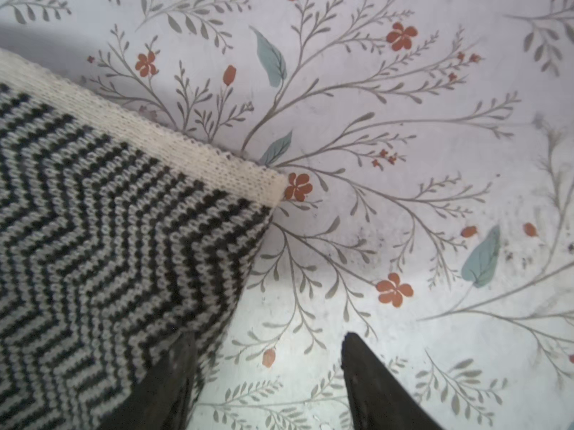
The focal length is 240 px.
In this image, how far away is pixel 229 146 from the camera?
0.13 m

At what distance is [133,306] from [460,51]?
0.709 feet

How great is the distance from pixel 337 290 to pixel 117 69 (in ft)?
0.56

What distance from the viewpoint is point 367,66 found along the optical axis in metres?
0.13

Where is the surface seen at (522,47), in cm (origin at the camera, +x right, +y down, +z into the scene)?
(12.0, -8.0, 13.1)

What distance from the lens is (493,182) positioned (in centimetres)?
13.7

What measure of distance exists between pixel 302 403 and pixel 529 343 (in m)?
0.13

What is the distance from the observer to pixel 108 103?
12.0cm

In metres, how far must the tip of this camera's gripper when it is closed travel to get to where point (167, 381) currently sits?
0.04

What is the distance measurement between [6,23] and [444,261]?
0.28m

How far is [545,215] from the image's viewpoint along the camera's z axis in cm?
13.8

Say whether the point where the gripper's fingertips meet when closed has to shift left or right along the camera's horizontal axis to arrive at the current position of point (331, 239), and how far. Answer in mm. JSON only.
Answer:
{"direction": "right", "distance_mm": 31}

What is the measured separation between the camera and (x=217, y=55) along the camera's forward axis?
0.424ft

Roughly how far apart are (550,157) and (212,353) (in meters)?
0.21

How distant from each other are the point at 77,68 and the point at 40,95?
0.080 ft

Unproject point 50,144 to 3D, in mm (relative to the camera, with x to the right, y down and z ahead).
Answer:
(-128, -36, 120)

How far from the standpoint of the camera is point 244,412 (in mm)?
145

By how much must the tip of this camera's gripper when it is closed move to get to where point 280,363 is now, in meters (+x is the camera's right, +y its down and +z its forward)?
(0.002, 0.033, 0.048)

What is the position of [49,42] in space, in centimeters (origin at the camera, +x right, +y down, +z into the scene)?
(-13.7, -9.3, 12.7)

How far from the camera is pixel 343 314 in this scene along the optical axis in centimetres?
14.1

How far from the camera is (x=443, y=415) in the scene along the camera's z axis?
147 mm

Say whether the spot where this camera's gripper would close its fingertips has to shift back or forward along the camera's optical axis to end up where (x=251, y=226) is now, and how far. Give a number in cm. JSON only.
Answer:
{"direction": "forward", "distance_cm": 3.0}

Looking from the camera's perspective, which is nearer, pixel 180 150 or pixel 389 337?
pixel 180 150

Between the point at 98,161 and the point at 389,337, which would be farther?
the point at 389,337
